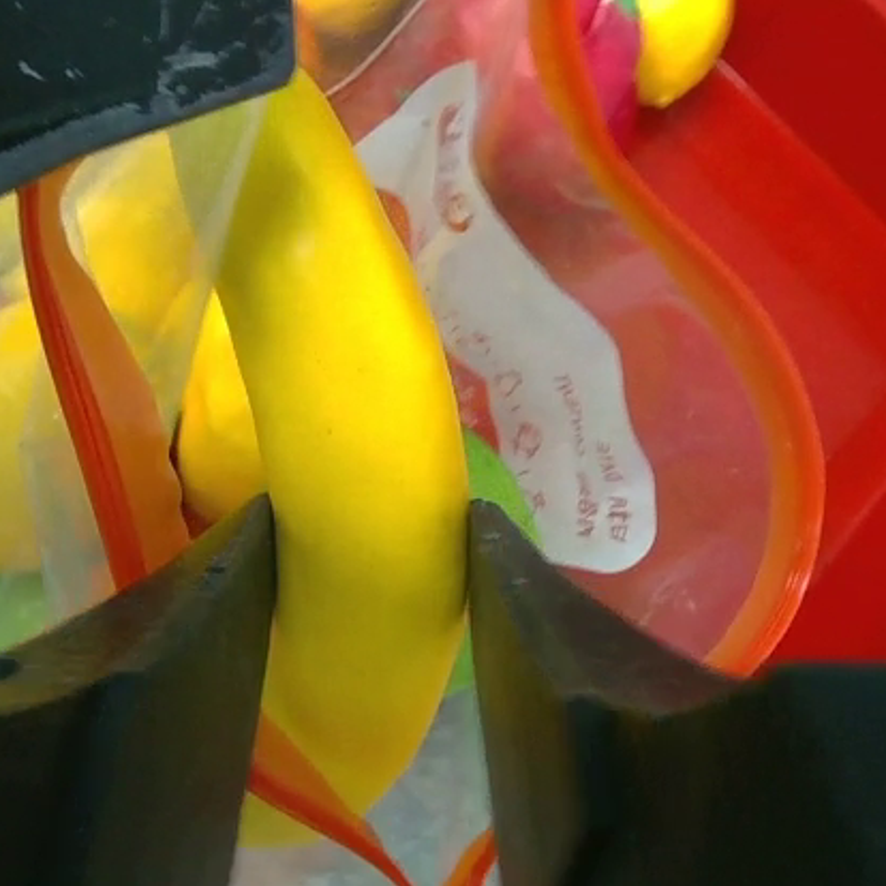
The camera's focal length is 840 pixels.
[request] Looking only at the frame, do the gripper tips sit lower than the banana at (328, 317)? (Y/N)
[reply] Y
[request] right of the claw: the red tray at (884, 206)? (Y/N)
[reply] Y
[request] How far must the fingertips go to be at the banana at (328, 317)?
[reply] about 4.2 cm
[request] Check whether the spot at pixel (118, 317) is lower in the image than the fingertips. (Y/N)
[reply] N
